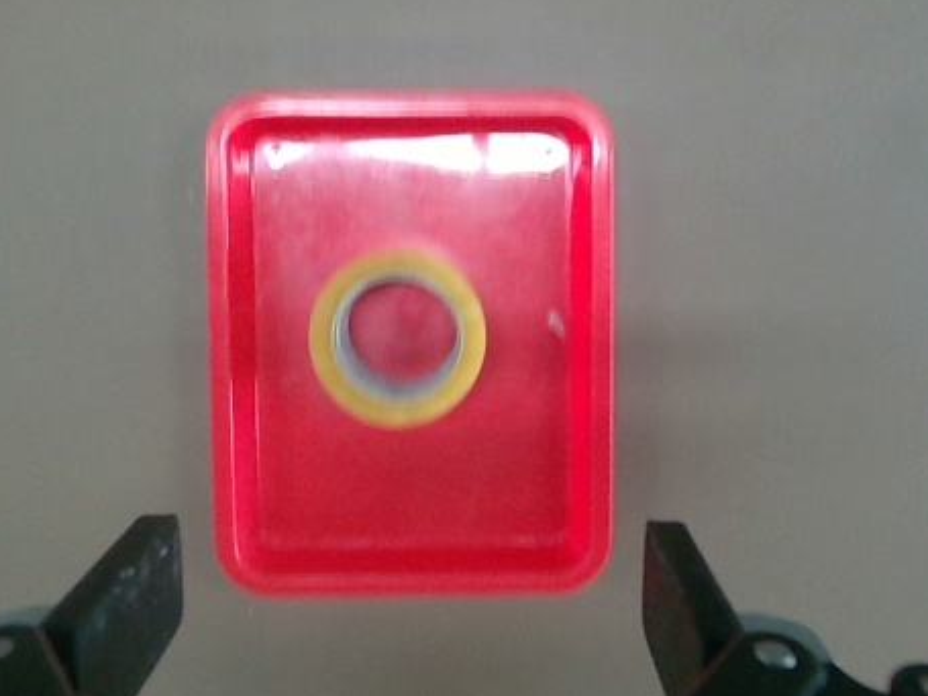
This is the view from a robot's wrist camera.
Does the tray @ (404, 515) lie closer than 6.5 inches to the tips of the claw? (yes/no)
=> No
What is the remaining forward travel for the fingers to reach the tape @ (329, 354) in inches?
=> 13.1 inches
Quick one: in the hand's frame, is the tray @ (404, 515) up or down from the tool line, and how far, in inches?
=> Down: 6.7 inches
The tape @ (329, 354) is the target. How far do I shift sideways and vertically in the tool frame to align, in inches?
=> Left: 3.0 inches, down: 1.7 inches
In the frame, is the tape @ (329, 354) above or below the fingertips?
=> Above
